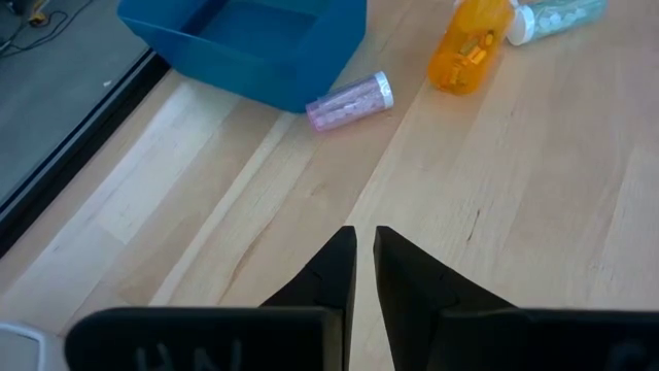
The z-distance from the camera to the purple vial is 24.4 cm.
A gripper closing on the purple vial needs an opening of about 2.5 cm.
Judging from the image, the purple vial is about 6.2 cm long.
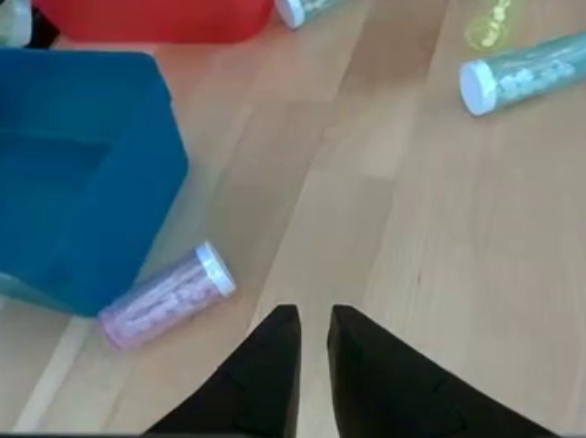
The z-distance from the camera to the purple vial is 24.3 cm.
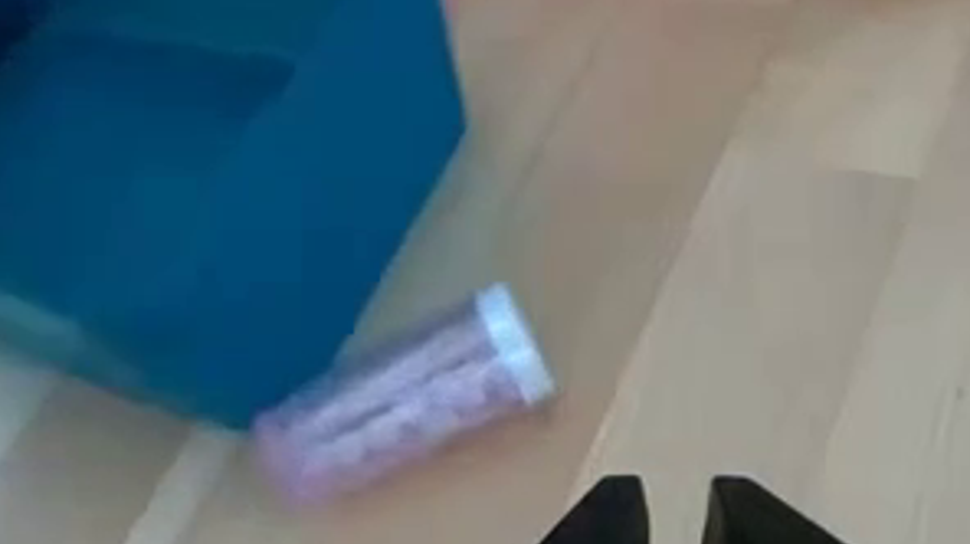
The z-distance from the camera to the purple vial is 22.1 cm.
